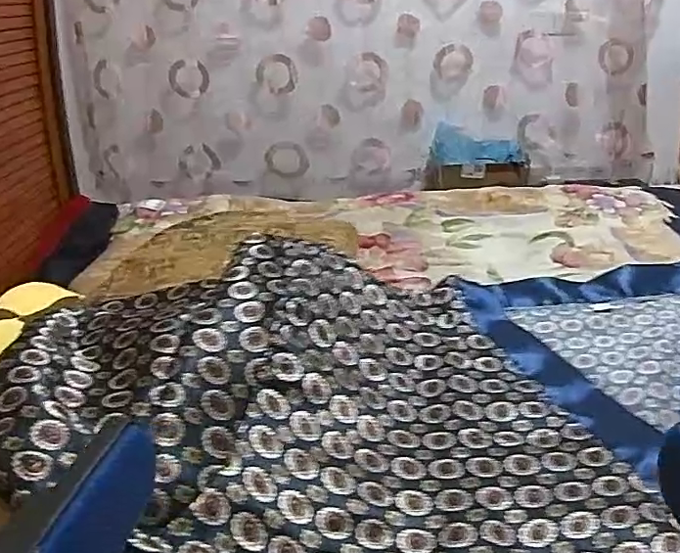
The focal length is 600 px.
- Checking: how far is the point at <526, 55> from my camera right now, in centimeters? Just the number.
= 200.9
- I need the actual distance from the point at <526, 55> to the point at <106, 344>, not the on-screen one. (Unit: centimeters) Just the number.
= 206.6
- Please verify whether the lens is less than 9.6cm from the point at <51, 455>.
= No.
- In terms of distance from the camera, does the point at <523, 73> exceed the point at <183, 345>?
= Yes.
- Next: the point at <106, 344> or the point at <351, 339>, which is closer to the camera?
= point at <106, 344>
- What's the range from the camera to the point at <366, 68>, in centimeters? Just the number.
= 205.2
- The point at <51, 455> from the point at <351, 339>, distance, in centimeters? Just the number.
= 20.3
